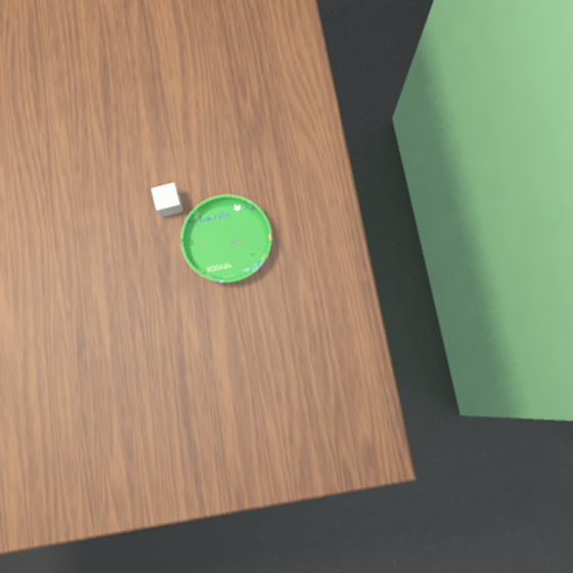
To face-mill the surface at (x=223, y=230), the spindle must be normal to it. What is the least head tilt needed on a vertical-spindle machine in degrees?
0
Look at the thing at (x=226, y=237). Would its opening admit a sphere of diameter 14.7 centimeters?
no
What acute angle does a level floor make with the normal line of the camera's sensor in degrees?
78
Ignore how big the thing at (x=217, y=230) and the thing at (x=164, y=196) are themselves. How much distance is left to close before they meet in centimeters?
1.2
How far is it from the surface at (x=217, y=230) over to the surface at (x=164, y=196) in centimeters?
6.0
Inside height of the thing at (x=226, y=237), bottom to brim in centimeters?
1.2
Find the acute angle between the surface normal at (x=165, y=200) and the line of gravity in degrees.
0
